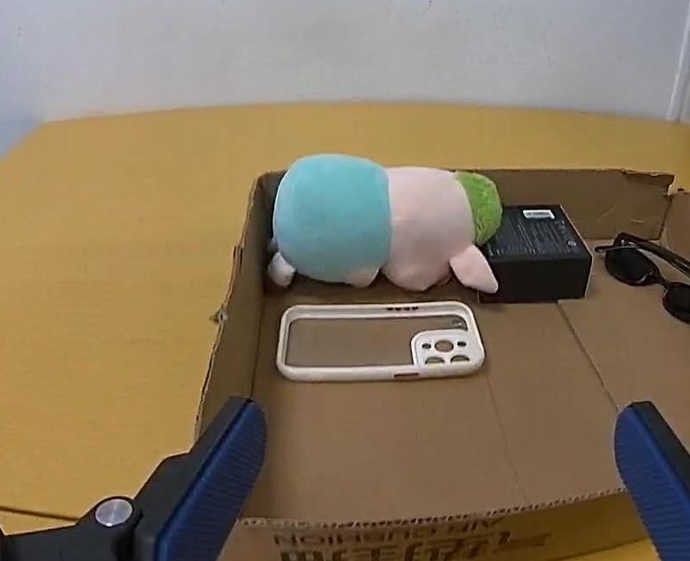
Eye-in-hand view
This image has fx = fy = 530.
Input: Quick one: depth of the surface at <541, 518>? Tell me briefly.
Output: Roughly 20.6 cm.
Input: Point to a black box.
Output: <536, 251>
Input: Give a pixel on a white phone case, and its distance along the optical axis in cm.
Output: <380, 342>, 40.1 cm
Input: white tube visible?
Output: No
